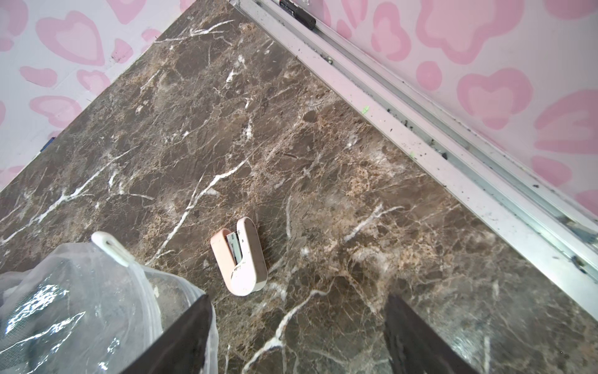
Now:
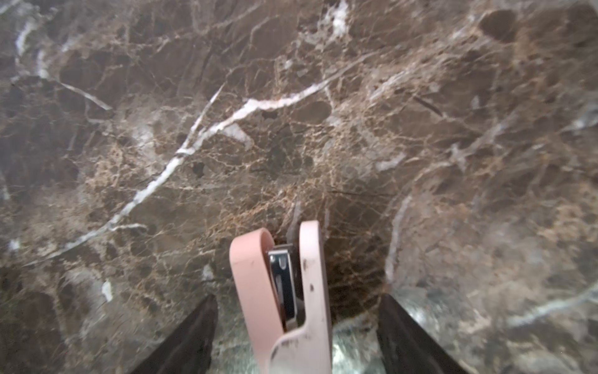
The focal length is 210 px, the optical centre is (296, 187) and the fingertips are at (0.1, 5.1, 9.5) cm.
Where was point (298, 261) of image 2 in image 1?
[237, 233]
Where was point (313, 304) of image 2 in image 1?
[244, 247]
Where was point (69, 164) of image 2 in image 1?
[135, 231]
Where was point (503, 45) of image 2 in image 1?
[313, 123]
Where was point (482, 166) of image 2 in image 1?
[317, 173]
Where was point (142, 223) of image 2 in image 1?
[172, 249]
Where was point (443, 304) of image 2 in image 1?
[315, 241]
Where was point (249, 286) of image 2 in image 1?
[219, 252]
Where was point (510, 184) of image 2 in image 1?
[330, 177]
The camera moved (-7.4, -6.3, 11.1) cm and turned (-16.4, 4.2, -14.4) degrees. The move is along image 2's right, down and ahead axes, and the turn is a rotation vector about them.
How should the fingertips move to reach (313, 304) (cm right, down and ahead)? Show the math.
Same point in image 1: (244, 247)
Lens distortion: small
Without the rotation = (244, 247) rotated by (16.4, -4.2, 14.4) degrees = (223, 170)
Disparity in y = 170 - 304 = -134 px
Pixels from centre = 170 - 187 = -17 px
Depth = (focal length * move down - pixels from centre * move ahead) / disparity = (210 * (-6.3) - (-17) * 11.1) / (-134) = (-1323 - (-188.7)) / (-134) = -1134.3 / (-134) = 8.5 cm
Right of the camera ~ 0.7 cm
Down from the camera ~ 4.4 cm
From the fingertips = (right, down, depth) - fingertips = (0.7, 4.4, 8.5) - (0.1, 5.1, 9.5) = (0.6, -0.7, -1.0) cm
Is that point where the fingertips would close? maybe
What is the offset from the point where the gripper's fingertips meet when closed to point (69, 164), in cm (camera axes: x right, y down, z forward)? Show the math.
Same point in image 1: (135, 231)
Lens distortion: small
Without the rotation = (135, 231) rotated by (16.4, -4.2, 14.4) degrees = (109, 125)
Disparity in x = 109 - 69 = 40 px
Pixels from centre = 109 - 296 = -187 px
Depth = (focal length * move right - pixels from centre * move ahead) / disparity = (210 * (-7.4) - (-187) * 11.1) / 40 = (-1554 - (-2075.7)) / 40 = 521.7 / 40 = 13.0 cm
Right of the camera = (x - centre x) * depth / focal length = (69 - 296) * 13.0 / 210 = -14.1 cm
Down from the camera = (y - centre y) * depth / focal length = (164 - 187) * 13.0 / 210 = -1.4 cm
From the fingertips = (right, down, depth) - fingertips = (-14.1, -1.4, 13.0) - (0.1, 5.1, 9.5) = (-14.2, -6.5, 3.5) cm
Is that point where the fingertips would close? no
